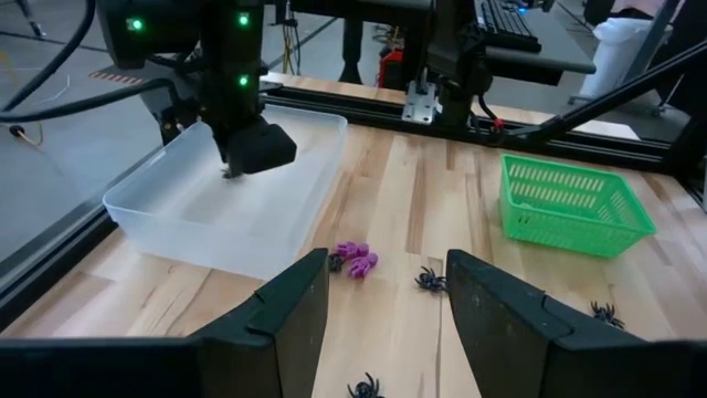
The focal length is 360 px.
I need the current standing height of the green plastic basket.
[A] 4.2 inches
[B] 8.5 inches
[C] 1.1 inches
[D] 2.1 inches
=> D
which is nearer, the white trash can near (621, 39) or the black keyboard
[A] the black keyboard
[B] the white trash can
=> A
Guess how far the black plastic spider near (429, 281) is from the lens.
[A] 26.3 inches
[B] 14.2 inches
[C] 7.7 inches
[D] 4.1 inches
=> B
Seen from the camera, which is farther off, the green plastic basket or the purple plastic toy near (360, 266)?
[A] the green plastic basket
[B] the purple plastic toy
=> A
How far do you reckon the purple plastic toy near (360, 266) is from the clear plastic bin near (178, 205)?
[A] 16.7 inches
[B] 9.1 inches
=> B
